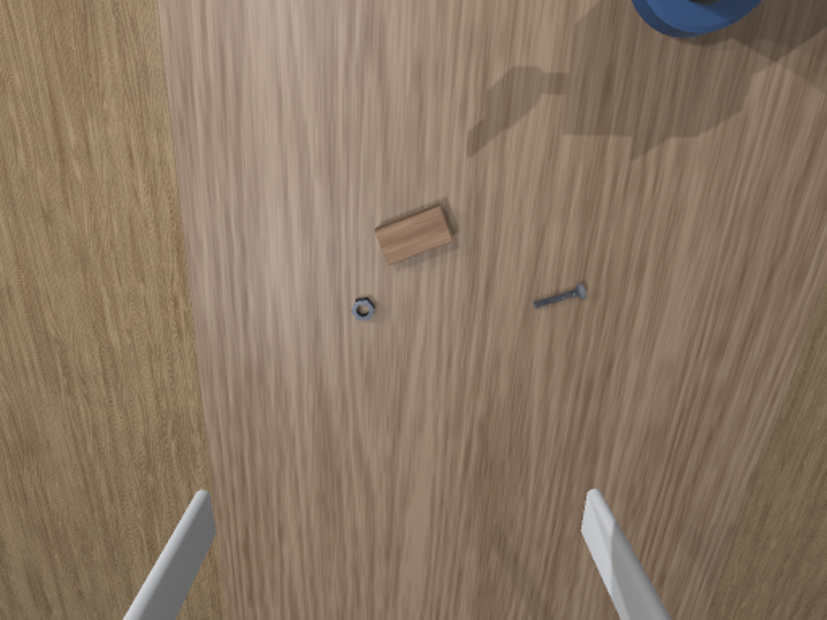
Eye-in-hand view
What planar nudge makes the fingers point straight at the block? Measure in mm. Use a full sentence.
The sideways and vertical offset from the gripper's axis to the block is 9 mm right and 21 mm up.
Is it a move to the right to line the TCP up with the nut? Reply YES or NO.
NO
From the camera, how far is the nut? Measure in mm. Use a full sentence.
Measured from the camera, the nut is 373 mm away.
